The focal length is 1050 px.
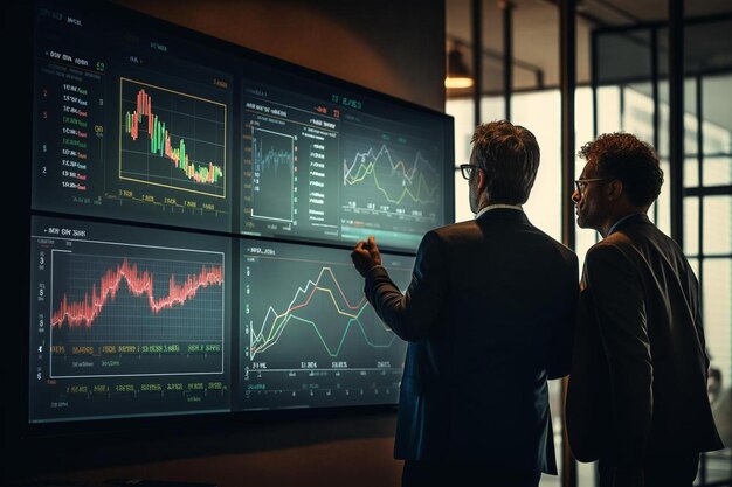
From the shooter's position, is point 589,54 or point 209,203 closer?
point 209,203

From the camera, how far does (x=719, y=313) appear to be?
6.54 metres

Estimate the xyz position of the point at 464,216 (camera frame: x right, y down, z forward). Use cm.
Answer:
(65, -18, 692)

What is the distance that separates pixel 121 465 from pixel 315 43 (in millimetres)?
1610

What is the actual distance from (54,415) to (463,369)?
3.30 ft

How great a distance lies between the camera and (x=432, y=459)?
2.66m

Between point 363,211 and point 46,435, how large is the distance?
1427 mm

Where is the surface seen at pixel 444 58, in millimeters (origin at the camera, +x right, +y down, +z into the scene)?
(322, -753, 4262)

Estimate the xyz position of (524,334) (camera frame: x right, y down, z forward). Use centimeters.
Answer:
(41, 24, 271)

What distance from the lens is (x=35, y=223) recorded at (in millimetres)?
2414

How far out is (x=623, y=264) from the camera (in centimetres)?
272

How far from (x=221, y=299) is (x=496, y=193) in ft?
2.69

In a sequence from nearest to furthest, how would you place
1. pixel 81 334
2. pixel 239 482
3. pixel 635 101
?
pixel 81 334 < pixel 239 482 < pixel 635 101

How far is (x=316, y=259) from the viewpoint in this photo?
10.8 ft

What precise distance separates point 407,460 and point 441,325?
1.22 ft

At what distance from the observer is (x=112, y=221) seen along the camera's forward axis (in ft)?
8.57

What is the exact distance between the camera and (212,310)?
114 inches

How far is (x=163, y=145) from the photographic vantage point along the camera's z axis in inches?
109

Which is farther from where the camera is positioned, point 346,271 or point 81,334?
point 346,271

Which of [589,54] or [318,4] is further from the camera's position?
[589,54]

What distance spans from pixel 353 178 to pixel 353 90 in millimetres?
298

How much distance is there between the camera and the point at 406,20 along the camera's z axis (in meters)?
4.05

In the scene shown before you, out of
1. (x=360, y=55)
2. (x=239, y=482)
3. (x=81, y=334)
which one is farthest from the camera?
(x=360, y=55)
